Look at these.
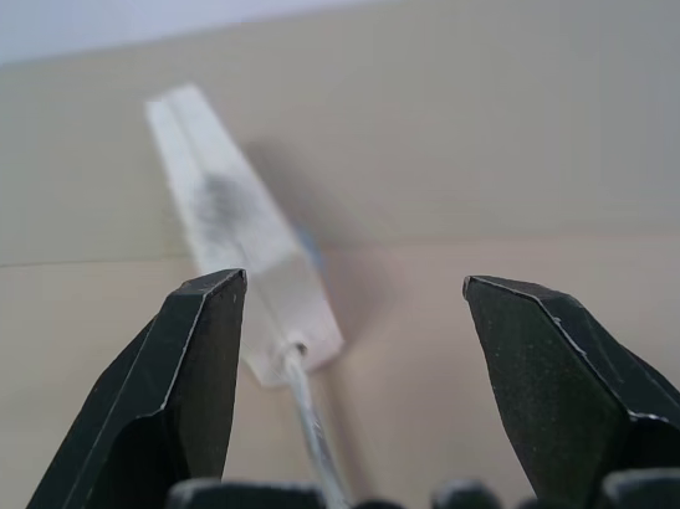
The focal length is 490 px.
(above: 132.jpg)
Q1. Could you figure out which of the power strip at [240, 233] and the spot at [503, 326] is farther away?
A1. The power strip at [240, 233]

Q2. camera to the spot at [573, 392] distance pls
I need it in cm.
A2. 6.9 centimeters

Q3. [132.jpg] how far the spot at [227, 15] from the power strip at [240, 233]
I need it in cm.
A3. 32.9 centimeters

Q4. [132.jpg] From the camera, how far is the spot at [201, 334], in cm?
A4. 7.0 centimeters

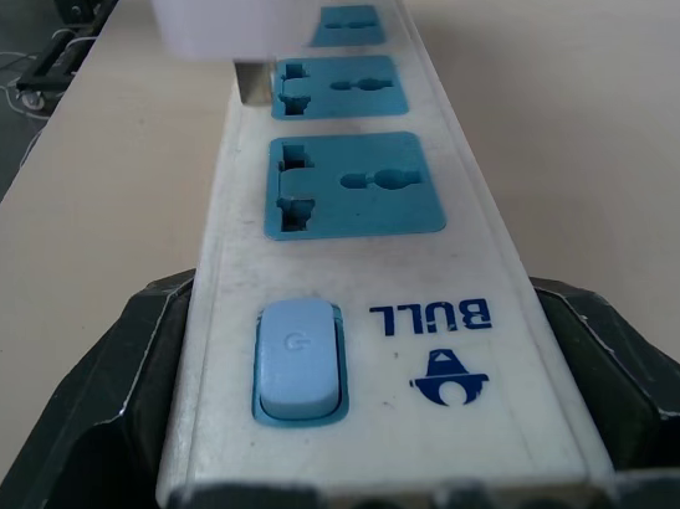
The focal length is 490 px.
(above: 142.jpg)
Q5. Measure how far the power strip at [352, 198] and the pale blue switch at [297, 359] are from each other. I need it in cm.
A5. 3.5 centimeters

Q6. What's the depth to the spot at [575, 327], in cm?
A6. 7.4 centimeters

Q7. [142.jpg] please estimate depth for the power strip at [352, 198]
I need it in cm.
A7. 8.9 centimeters

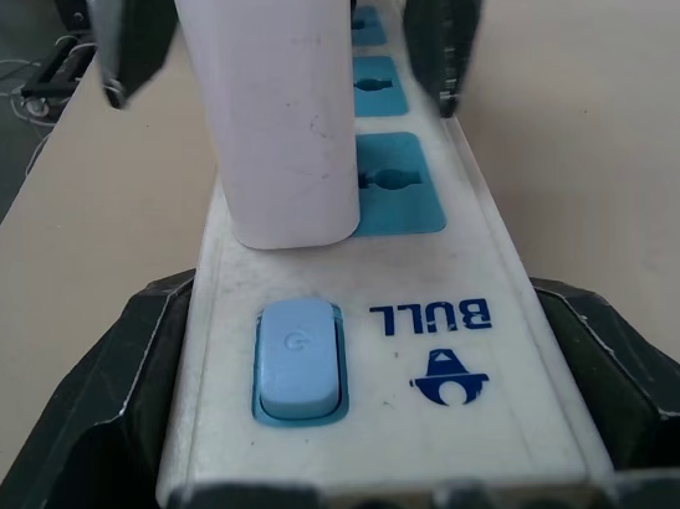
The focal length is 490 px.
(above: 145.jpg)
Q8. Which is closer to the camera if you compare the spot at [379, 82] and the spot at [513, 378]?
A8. The spot at [513, 378]

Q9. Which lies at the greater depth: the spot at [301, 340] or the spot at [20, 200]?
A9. The spot at [20, 200]

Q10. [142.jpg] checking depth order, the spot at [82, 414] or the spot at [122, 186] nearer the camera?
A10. The spot at [82, 414]

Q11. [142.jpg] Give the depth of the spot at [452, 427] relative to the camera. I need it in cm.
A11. 6.2 centimeters

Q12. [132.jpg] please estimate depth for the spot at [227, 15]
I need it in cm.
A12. 42.2 centimeters

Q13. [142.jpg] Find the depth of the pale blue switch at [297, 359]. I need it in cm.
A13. 6.5 centimeters

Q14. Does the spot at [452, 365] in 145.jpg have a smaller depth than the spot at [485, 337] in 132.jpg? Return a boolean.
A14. True

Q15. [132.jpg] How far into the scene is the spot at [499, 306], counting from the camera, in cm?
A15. 9.1 centimeters

